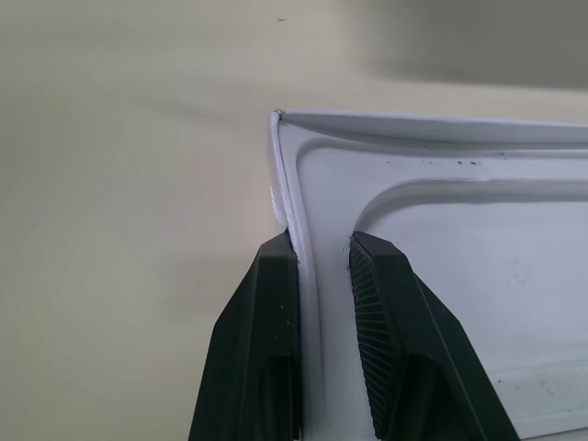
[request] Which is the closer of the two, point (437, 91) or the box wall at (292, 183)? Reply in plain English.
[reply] Weighing point (437, 91) against the box wall at (292, 183) for camera distance, the nearer is the box wall at (292, 183).
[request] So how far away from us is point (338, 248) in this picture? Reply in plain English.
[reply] The distance from the camera to point (338, 248) is 9.5cm.
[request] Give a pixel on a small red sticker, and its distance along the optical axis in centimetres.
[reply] This photo doesn't show any small red sticker.
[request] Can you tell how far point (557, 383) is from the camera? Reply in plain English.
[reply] Relative to the camera, point (557, 383) sits at a depth of 9.4cm.
